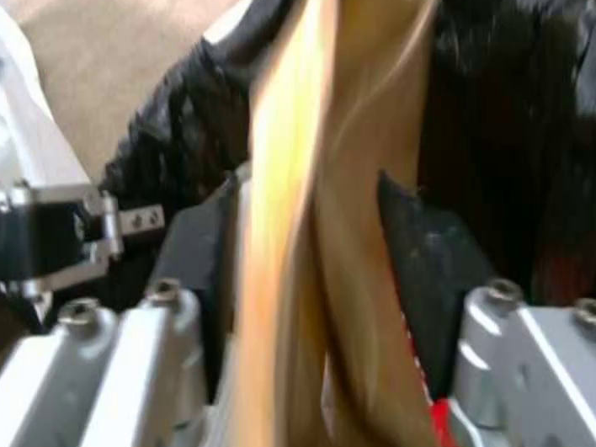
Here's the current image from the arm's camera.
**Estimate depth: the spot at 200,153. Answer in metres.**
0.259m

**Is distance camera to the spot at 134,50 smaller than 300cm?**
Yep

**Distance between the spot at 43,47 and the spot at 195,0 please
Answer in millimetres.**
583mm

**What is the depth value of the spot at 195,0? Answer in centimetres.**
134.0cm

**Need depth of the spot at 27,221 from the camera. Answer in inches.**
7.0in

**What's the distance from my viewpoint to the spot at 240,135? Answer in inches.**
10.2in

